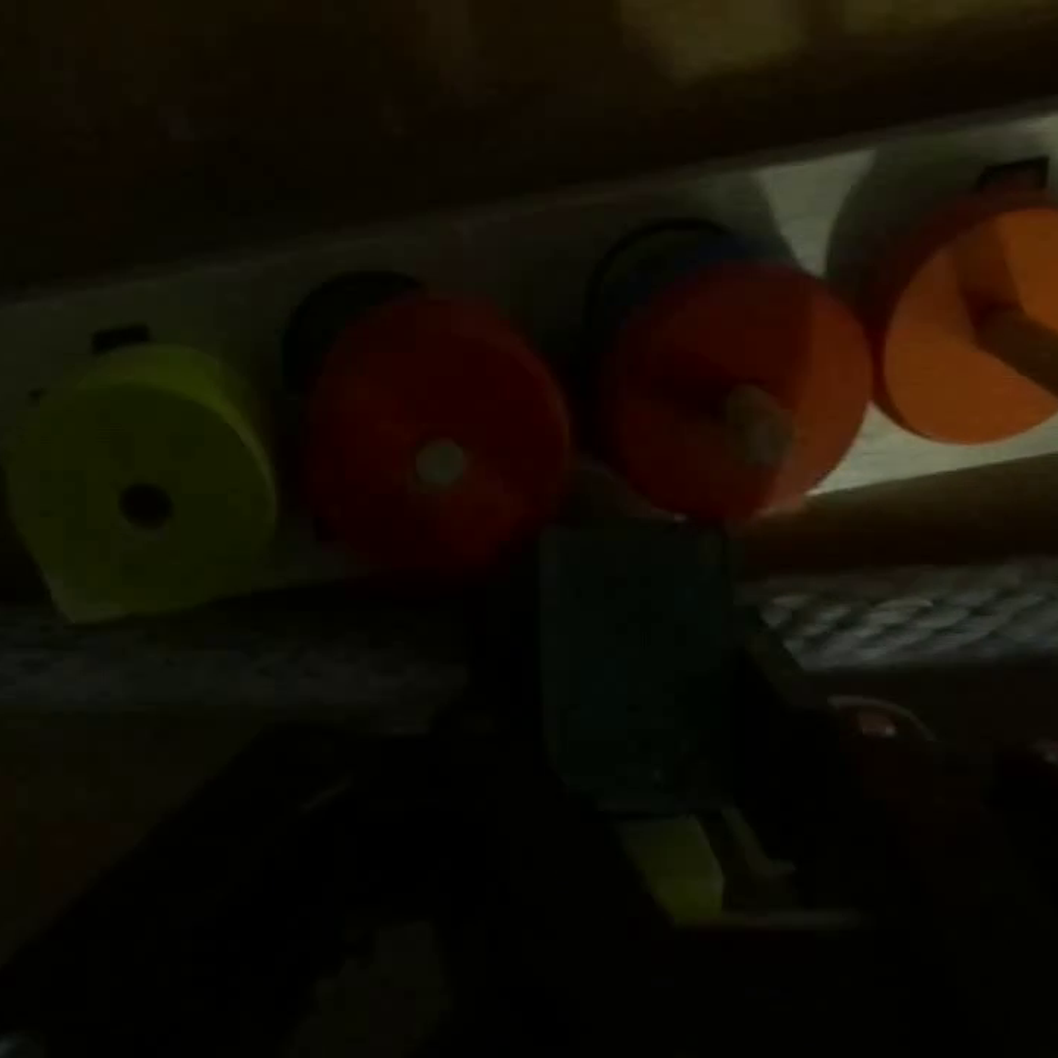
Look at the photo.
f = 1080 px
Input: I'm about to grab the yellow-green disc. How wide is it?
A. 23 millimeters
B. 36 millimeters
C. 14 millimeters
D. 56 millimeters
Output: B
Input: Along the viewing direction, how far away is the peg board?
A. 309 millimeters
B. 155 millimeters
C. 77 millimeters
Output: B
Input: How far apart are the yellow-green disc near x=146, y=478 and the peg board near x=835, y=206 in real space, point to point?
A. 11 millimeters
B. 105 millimeters
C. 23 millimeters
D. 49 millimeters
Output: B
